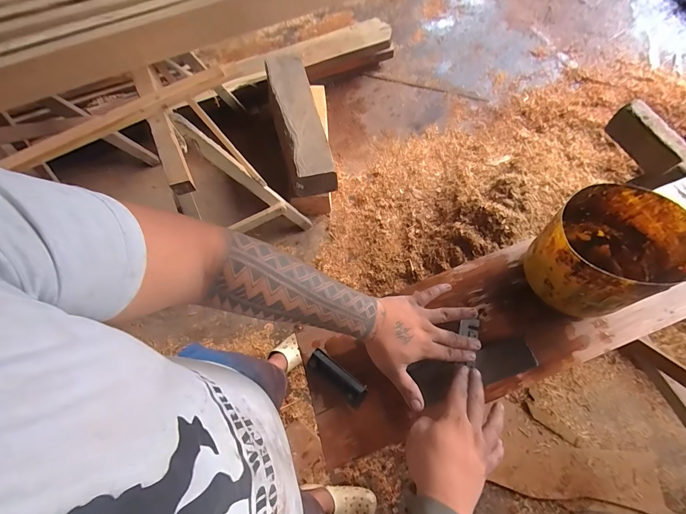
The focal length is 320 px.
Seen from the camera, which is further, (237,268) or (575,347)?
(575,347)

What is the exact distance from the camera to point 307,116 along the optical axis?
1602 millimetres

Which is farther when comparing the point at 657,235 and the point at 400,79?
the point at 400,79

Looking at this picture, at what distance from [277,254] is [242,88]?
1.799 meters

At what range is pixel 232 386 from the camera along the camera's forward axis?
409 mm

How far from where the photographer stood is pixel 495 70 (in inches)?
84.45

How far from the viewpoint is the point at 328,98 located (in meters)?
2.074

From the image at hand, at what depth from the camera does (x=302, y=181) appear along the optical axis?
1460mm

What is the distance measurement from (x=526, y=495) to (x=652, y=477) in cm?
46.2

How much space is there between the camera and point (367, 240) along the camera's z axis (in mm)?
1628

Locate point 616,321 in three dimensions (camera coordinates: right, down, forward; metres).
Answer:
(0.465, 0.109, 0.549)

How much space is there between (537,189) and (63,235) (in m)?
1.565

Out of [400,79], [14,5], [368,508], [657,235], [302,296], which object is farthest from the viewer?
[400,79]

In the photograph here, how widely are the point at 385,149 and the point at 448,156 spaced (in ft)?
1.173

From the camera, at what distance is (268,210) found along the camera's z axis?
4.599ft

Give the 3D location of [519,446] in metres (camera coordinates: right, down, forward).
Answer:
(0.690, 0.742, 1.263)

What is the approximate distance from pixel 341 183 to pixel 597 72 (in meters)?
1.830

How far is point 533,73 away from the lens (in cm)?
211.3

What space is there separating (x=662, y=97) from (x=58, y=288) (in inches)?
106.00

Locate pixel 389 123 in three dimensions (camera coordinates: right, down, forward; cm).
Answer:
(29.3, -85.2, 205.5)

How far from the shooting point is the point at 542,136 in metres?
1.775

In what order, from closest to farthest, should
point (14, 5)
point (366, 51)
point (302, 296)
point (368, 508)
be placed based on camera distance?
point (302, 296), point (14, 5), point (368, 508), point (366, 51)

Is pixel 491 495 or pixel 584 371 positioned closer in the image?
pixel 491 495
